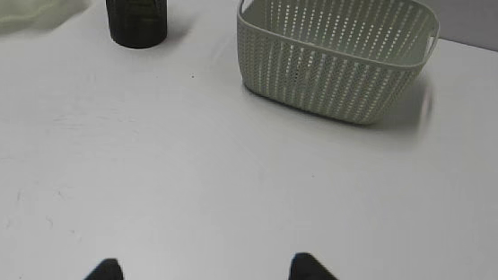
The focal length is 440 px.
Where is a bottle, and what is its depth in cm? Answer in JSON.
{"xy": [137, 21], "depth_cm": 54.8}
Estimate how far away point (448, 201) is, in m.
0.433
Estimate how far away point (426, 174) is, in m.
0.454
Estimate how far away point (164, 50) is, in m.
0.572
